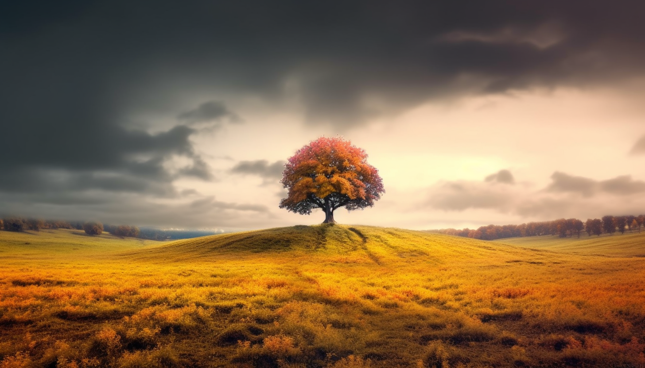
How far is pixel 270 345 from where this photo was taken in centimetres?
1020

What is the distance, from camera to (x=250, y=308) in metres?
14.6

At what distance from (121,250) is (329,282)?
265 feet

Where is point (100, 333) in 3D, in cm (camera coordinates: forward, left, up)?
(1070, 818, -552)

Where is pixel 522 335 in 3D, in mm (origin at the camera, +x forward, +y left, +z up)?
(11625, -7990, -6057)

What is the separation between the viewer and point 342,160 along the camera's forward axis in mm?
47938

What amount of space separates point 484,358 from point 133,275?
2473 cm

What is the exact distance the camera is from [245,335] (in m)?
11.5

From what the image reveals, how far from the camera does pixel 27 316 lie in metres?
12.8

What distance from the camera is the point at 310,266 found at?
2812 centimetres

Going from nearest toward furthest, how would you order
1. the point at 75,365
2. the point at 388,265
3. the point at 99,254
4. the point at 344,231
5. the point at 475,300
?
the point at 75,365 → the point at 475,300 → the point at 388,265 → the point at 344,231 → the point at 99,254

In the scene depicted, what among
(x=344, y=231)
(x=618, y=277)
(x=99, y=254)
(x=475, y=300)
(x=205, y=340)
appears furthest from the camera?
(x=99, y=254)

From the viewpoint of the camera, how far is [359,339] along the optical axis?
36.6ft

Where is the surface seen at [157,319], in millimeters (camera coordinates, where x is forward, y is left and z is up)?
(12594, 7157, -5889)

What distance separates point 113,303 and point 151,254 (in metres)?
34.8

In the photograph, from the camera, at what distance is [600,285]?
1891 centimetres

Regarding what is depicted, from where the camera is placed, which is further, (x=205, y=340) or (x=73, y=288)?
(x=73, y=288)

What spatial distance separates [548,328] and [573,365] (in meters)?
3.23

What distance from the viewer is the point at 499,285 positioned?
20.4m

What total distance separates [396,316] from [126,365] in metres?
10.9

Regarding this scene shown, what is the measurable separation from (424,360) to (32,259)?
203ft

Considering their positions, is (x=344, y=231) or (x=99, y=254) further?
(x=99, y=254)
